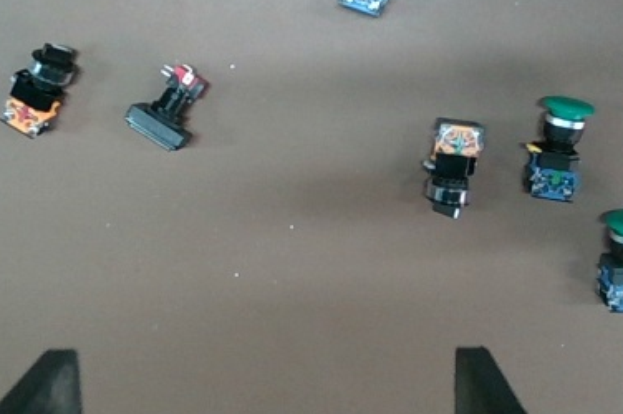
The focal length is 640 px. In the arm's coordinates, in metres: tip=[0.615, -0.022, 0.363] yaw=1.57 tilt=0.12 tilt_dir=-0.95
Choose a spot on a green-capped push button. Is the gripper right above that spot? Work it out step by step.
Green-capped push button: at (570, 108)
Where the gripper would land: (335, 122)
Offset right in the picture ≈ 0.178 m
Offset up in the picture ≈ 0.017 m
Picture right, in the arm's axes = (cos(yaw), sin(yaw)) = (cos(1.57), sin(1.57)) = (0.001, 1.000)
Picture up, in the arm's axes = (-sin(yaw), cos(yaw)) = (-1.000, 0.001)
Move = offset right × picture right + offset up × picture up = 0.178 × (0.001, 1.000) + 0.017 × (-1.000, 0.001) = (-0.017, 0.178) m
Target = tip + move = (0.615, -0.022) + (-0.017, 0.178) = (0.598, 0.156) m
Length of the move = √((-0.017)² + 0.178²) = 0.179 m
Lined up (within 0.02 m)? 0.179 ≥ 0.02, so no
